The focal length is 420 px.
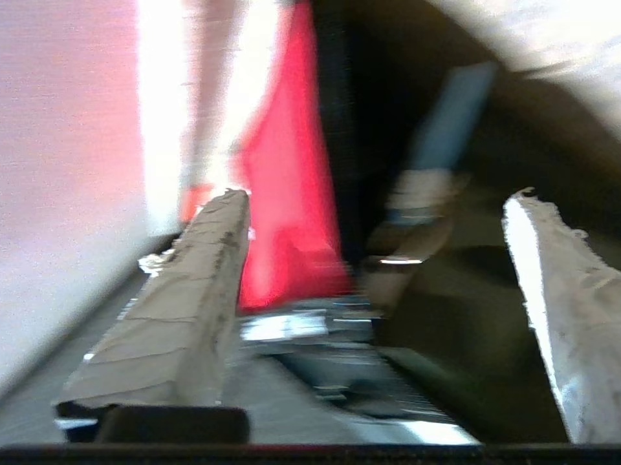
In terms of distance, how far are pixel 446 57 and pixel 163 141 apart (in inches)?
12.86

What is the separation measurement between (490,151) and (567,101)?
4.5 cm

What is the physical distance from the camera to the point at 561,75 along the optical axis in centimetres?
19.8

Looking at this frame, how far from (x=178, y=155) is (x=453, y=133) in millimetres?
400

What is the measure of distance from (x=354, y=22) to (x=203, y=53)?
15.5cm

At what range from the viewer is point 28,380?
2.193 ft

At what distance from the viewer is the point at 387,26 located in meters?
0.228

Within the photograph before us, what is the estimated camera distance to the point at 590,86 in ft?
0.635

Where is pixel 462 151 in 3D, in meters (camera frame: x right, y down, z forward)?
(0.081, -0.043, 0.217)

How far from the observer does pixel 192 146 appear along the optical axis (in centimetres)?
52.3

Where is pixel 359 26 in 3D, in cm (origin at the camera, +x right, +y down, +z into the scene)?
(2.8, -11.6, 23.4)

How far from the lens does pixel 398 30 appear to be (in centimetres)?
22.7

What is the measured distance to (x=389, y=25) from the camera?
227 millimetres

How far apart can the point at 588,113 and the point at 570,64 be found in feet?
0.093

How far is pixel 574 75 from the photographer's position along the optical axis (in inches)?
7.66

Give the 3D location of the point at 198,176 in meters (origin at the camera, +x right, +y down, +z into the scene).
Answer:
(-0.154, -0.078, 0.598)

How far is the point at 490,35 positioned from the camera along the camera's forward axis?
0.678 ft
